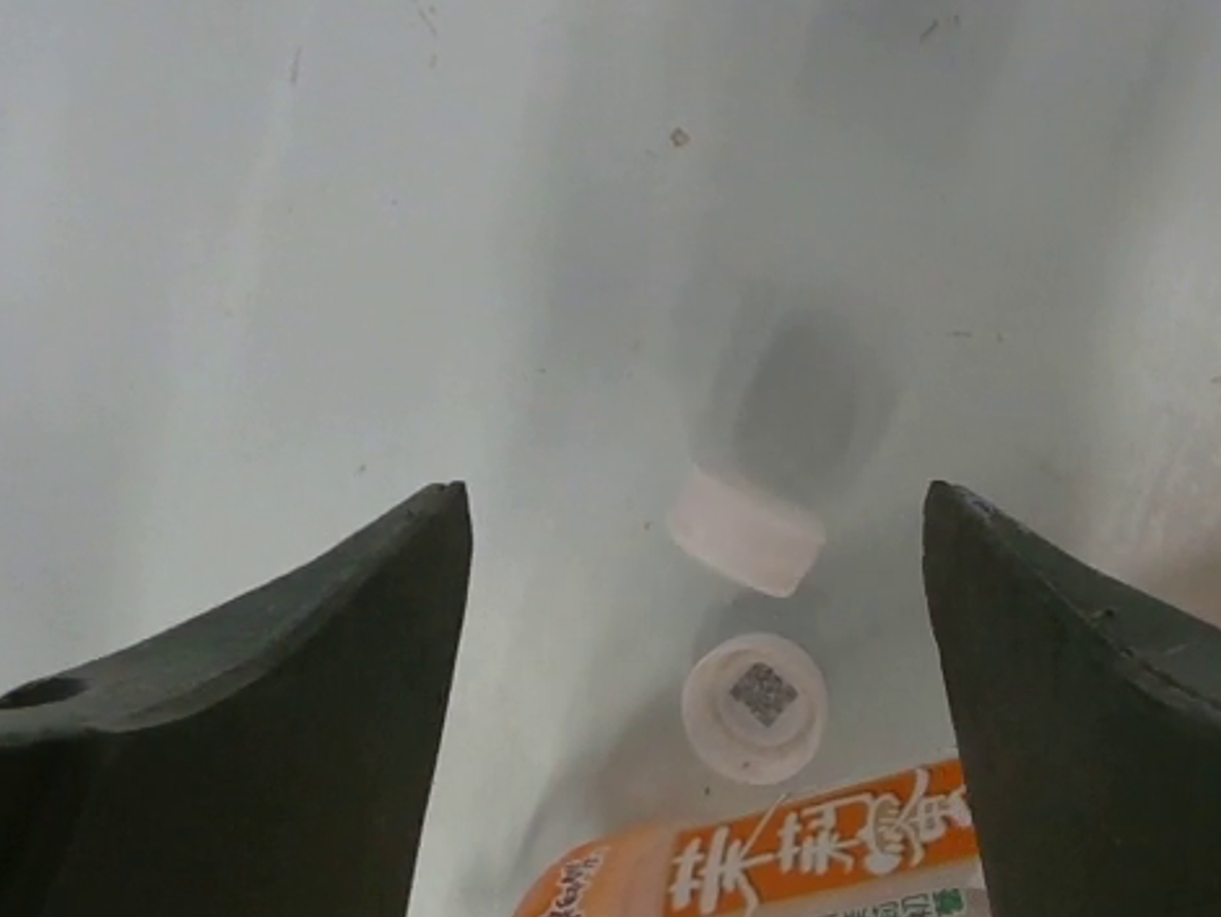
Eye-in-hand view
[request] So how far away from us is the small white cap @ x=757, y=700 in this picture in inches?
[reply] Around 9 inches.
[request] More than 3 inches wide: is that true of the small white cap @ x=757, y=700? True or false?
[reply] False.
